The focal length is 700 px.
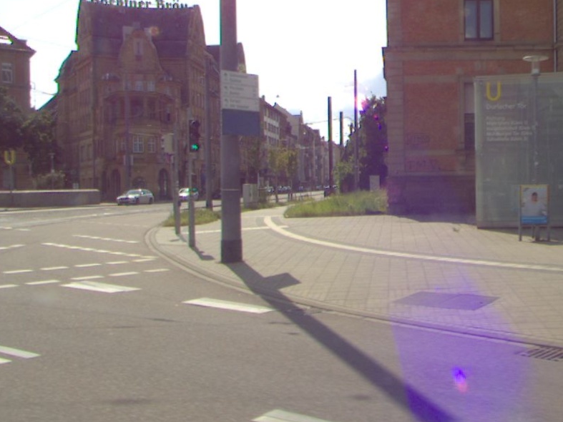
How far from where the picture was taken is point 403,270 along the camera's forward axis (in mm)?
12155

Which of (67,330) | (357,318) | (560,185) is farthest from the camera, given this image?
(560,185)

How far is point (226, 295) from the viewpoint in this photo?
422 inches

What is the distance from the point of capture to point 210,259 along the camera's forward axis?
1545 centimetres

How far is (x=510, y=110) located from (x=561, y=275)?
9.37m

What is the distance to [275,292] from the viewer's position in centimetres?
1096

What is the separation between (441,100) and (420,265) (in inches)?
660

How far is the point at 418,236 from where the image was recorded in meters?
17.9

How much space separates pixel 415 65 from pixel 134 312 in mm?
21210

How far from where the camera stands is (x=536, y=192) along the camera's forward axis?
15.6m

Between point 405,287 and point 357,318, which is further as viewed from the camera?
point 405,287

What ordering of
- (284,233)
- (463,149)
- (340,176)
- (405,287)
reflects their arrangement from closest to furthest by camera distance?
(405,287)
(284,233)
(463,149)
(340,176)

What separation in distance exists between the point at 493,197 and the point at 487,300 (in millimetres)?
10672

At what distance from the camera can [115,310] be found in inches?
374

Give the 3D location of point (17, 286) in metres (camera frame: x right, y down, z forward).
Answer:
(-4.03, 1.12, 11.84)

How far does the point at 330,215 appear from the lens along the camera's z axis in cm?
2880

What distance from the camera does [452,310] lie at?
882cm

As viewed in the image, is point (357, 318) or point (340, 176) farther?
point (340, 176)

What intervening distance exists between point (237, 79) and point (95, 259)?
498 cm

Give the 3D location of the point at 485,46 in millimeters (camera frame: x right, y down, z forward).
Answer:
(8284, -6445, 27524)

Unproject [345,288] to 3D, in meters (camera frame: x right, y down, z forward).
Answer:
(1.00, 1.14, 10.73)

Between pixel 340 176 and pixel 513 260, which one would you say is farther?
pixel 340 176

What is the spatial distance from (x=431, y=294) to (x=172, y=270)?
5715 millimetres
